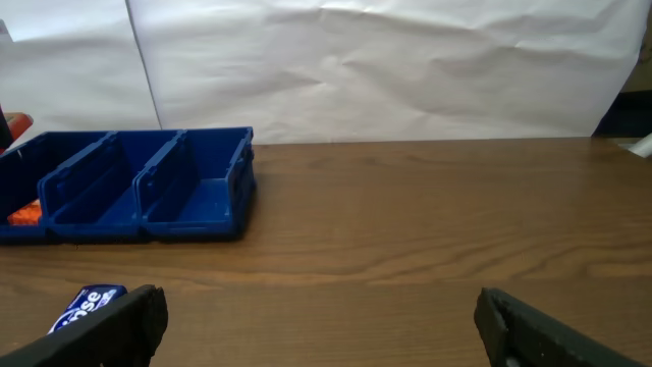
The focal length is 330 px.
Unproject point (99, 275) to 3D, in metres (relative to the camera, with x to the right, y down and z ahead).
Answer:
(-0.228, 0.090, 0.336)

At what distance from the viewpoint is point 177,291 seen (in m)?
0.32

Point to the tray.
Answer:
(194, 220)

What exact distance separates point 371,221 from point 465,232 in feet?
0.36

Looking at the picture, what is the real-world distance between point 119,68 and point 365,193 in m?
0.44

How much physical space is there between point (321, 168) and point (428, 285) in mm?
266

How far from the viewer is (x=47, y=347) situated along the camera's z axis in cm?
6.1

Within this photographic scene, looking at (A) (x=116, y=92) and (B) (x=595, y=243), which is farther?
(A) (x=116, y=92)

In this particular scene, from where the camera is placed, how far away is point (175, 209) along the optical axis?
41.6 centimetres

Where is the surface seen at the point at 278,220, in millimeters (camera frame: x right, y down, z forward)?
(-57, 42, 414)

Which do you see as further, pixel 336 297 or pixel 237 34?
pixel 237 34

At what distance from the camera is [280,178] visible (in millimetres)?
504

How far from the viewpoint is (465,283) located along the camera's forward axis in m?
0.32

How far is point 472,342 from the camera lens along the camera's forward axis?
0.881 ft

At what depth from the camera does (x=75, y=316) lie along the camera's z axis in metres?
0.27

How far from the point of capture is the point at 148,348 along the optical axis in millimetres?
89

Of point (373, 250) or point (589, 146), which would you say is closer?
point (373, 250)

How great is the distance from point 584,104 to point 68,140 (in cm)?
83.1
